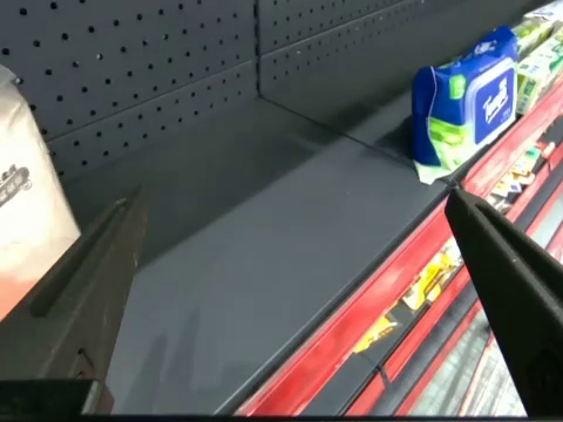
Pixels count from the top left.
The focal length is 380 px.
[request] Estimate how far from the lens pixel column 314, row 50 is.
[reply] approx. 62.0 centimetres
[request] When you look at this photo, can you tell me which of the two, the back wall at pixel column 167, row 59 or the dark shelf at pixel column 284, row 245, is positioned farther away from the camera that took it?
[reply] the back wall
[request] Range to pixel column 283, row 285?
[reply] approx. 32.9 centimetres
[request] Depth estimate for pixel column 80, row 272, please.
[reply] approx. 8.6 centimetres
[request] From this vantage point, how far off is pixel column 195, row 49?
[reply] approx. 46.3 centimetres
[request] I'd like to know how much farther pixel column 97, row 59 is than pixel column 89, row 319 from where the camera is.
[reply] approx. 30.6 centimetres
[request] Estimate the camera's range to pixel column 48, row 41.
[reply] approx. 35.0 centimetres
